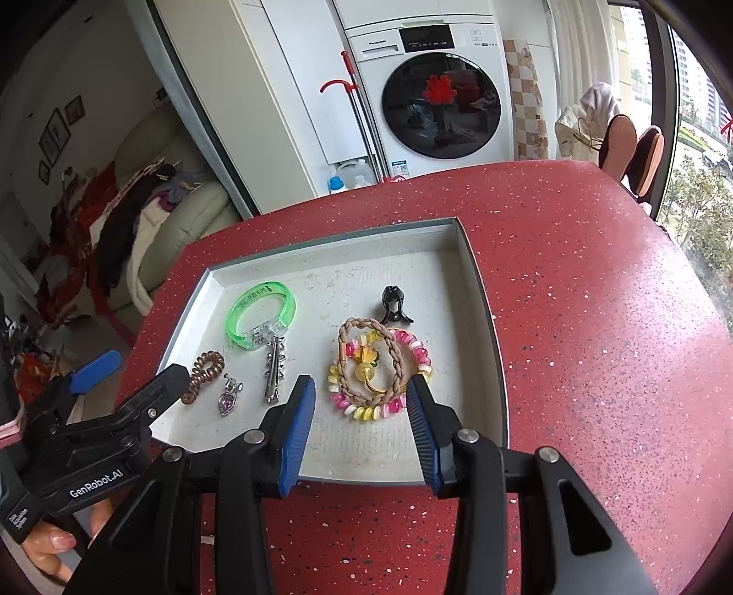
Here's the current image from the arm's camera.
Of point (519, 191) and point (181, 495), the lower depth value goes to point (181, 495).
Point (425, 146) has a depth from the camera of 40.1 inches.
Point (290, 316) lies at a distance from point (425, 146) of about 43.3 inches.
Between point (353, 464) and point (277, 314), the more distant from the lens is point (277, 314).
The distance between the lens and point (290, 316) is 9.9 inches.
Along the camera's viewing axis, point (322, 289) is 10.5 inches out.
